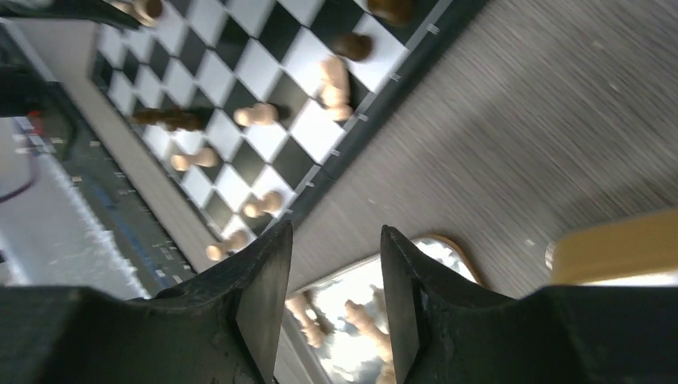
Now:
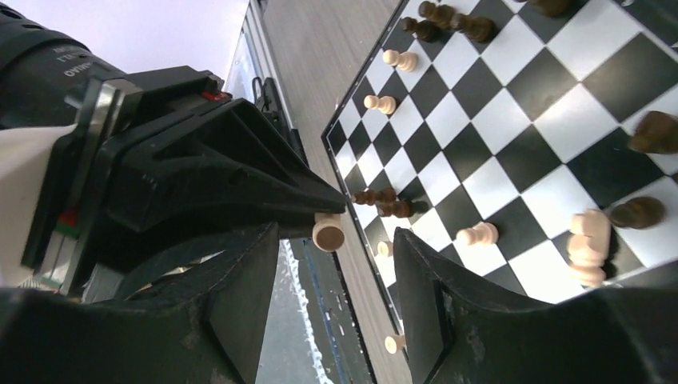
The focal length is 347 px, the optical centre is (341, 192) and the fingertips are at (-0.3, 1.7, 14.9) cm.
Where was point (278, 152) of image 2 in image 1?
out of view
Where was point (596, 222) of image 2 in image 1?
[334, 65]
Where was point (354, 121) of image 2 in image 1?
[115, 46]
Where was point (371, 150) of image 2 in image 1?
[142, 71]
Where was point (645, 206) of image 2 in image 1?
[359, 41]
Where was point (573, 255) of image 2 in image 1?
[326, 98]
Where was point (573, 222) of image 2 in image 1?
[320, 68]
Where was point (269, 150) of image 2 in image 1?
out of view
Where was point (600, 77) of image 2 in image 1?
out of view
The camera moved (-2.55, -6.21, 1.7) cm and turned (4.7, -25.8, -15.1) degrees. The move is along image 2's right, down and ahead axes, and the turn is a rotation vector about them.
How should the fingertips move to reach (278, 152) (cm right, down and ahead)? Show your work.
Same point in image 1: out of view, so can't triangulate
Depth ≈ 18.8 cm
Right of the camera = (x − centre x) × depth ÷ focal length = (278 − 341) × 18.8 ÷ 347 = -3.4 cm
Down from the camera = (y − centre y) × depth ÷ focal length = (152 − 192) × 18.8 ÷ 347 = -2.2 cm
From the fingertips = (right, down, depth) − fingertips = (-3.4, -2.2, 18.8) − (-0.3, 1.7, 14.9) = (-3.1, -3.9, 3.9) cm
Would the fingertips close on that exact spot? no
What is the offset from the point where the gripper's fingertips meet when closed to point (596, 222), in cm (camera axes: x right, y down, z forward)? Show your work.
Same point in image 1: (334, 65)
Lens distortion: small
Corrected for the turn = (334, 65) rotated by (-4.7, 25.8, 15.1) degrees = (531, 108)
Shift in y = 108 − 222 = -114 px
Pixels from centre = 108 − 192 = -84 px
Depth = (focal length × move down − pixels from centre × move ahead) ÷ shift = (347 × (-6.21) − (-84) × 1.7) ÷ (-114) = (-2154.87 − (-142.8)) ÷ (-114) = -2012.07 ÷ (-114) = 17.6 cm
Right of the camera ≈ 13.1 cm
Down from the camera ≈ 1.5 cm
From the fingertips = (right, down, depth) − fingertips = (13.1, 1.5, 17.6) − (-0.3, 1.7, 14.9) = (13.4, -0.2, 2.7) cm
Would the fingertips close on that exact spot? no
